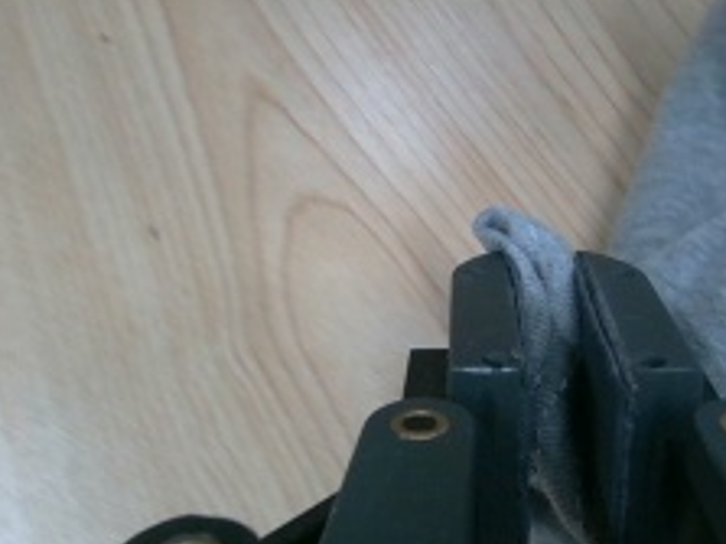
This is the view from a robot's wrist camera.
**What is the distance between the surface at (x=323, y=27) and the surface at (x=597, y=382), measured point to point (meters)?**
~0.111 m

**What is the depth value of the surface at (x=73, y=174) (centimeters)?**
Approximately 15.0 cm.

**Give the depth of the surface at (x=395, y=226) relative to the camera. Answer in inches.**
Around 5.4 in.

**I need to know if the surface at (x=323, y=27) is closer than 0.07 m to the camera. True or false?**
false

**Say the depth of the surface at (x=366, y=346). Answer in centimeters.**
It's 12.8 cm away.

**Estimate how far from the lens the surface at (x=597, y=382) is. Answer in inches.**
About 3.2 in from the camera.

